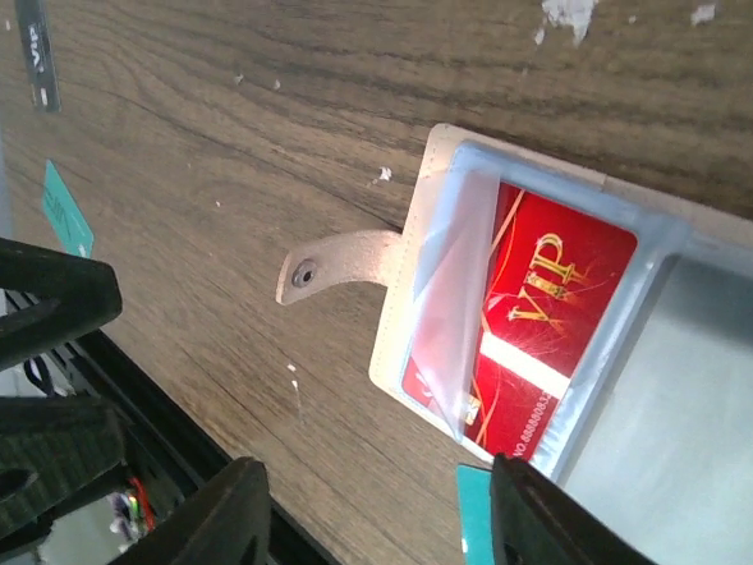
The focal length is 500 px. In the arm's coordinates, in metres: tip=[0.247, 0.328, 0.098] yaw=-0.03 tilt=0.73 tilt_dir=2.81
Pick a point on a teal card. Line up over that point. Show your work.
Teal card: pixel (62, 211)
Spot straight below the gripper: (541, 375)
Offset right in the picture ≈ -0.403 m
Offset up in the picture ≈ 0.037 m
Picture right, in the arm's axes = (cos(yaw), sin(yaw)) = (cos(-0.03), sin(-0.03)) = (1.000, -0.030)
Picture up, in the arm's axes = (-sin(yaw), cos(yaw)) = (0.030, 1.000)
Move = offset right × picture right + offset up × picture up = -0.403 × (1.000, -0.030) + 0.037 × (0.030, 1.000) = (-0.402, 0.049) m
New position = tip + move = (0.247, 0.328) + (-0.402, 0.049) = (-0.155, 0.377) m
Distance to move = √((-0.402)² + 0.049²) = 0.405 m
Lined up to begin with (within 0.02 m)? 0.405 ≥ 0.02, so no
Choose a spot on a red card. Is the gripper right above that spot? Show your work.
Red card: pixel (559, 261)
Spot straight below the gripper: (541, 375)
Offset right in the picture ≈ 0.003 m
Offset up in the picture ≈ 0.035 m
Picture right, in the arm's axes = (cos(yaw), sin(yaw)) = (cos(-0.03), sin(-0.03)) = (1.000, -0.030)
Picture up, in the arm's axes = (-sin(yaw), cos(yaw)) = (0.030, 1.000)
Move = offset right × picture right + offset up × picture up = 0.003 × (1.000, -0.030) + 0.035 × (0.030, 1.000) = (0.004, 0.035) m
New position = tip + move = (0.247, 0.328) + (0.004, 0.035) = (0.251, 0.363) m
Distance to move = √(0.004² + 0.035²) = 0.035 m
Lined up (within 0.02 m)? 0.035 ≥ 0.02, so no
